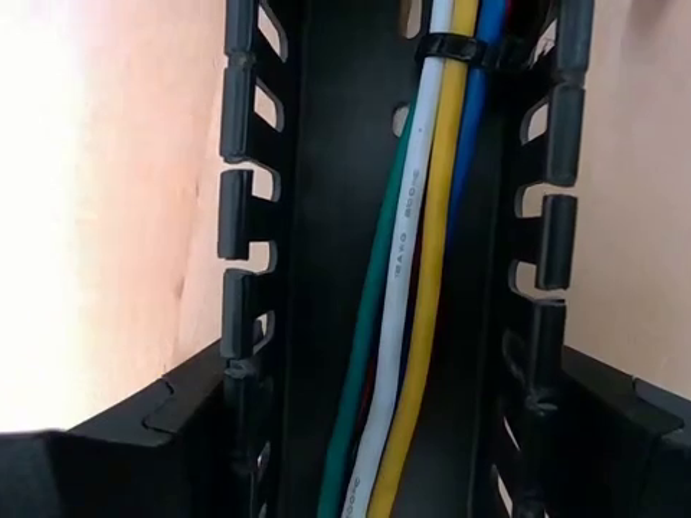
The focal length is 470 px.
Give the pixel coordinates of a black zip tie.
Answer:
(457, 52)

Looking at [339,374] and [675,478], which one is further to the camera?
[339,374]

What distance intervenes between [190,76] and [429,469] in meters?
0.099

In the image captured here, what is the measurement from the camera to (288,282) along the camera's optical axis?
99 mm

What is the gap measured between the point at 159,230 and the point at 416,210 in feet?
0.191

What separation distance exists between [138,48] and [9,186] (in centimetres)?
4.7

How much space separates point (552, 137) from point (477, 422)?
59 mm

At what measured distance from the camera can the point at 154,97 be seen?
0.103 m

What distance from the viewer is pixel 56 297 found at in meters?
0.111

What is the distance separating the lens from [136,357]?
0.358ft

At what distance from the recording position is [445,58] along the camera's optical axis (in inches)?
3.34

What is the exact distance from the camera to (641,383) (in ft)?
0.240

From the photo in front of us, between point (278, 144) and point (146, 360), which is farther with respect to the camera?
point (146, 360)

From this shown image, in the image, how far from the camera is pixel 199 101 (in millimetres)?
101

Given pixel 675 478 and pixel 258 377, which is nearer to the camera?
pixel 675 478

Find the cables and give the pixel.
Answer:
[403, 289]

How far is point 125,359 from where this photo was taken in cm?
10.9

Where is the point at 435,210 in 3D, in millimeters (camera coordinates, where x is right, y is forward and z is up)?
(17, 87, 9)

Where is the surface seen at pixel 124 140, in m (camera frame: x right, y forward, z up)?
(-0.050, 0.105, 0.027)
